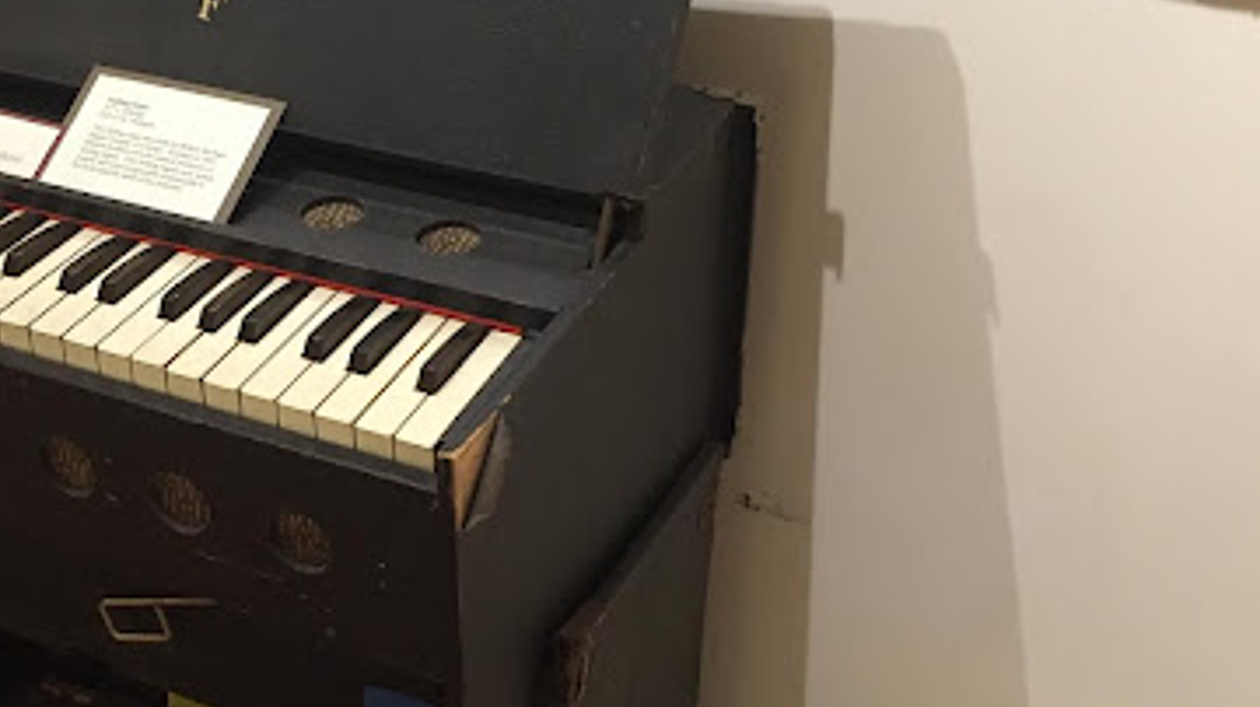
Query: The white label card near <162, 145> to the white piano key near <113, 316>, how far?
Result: 0.18 metres
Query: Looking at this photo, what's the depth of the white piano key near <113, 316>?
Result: 2.15 metres
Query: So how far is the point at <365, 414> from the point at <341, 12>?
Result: 0.36 metres
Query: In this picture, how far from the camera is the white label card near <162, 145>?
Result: 2.27 metres
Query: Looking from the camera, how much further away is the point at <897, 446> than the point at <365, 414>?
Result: 0.43 metres
